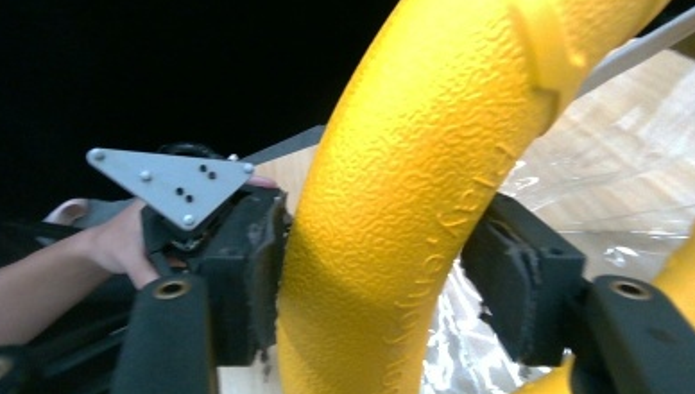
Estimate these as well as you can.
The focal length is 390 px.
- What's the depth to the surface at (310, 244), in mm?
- 83 millimetres.
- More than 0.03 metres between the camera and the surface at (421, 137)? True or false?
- True.
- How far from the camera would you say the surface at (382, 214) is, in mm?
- 76 millimetres.
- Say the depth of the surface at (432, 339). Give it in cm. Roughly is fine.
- 29 centimetres.
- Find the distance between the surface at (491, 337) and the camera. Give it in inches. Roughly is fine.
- 11 inches.
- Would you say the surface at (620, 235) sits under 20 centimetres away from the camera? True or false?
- False.
